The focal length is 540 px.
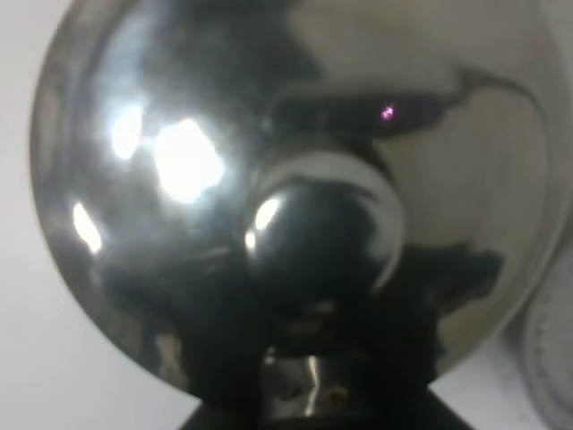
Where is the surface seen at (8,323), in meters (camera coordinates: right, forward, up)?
(-0.095, 0.188, -0.037)

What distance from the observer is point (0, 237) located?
18.2cm

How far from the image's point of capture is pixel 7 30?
16.9cm

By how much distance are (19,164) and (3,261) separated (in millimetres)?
33

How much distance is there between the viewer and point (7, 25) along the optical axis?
0.168 metres

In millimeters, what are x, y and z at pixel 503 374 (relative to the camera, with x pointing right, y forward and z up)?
(69, 177, -51)

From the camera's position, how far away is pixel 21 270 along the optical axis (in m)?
0.184

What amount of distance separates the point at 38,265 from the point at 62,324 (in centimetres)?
2.2

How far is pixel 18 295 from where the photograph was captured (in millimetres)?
186

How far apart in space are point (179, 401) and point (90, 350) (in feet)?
0.115

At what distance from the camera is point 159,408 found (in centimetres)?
19.1

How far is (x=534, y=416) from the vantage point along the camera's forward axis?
17.8 cm

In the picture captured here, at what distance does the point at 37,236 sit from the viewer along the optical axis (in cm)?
18.1

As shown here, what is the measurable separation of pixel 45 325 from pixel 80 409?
33 mm

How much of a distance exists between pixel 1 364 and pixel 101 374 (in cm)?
3.5

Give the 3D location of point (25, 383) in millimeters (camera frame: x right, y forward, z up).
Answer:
(-92, 192, -58)

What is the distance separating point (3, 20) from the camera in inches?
6.61
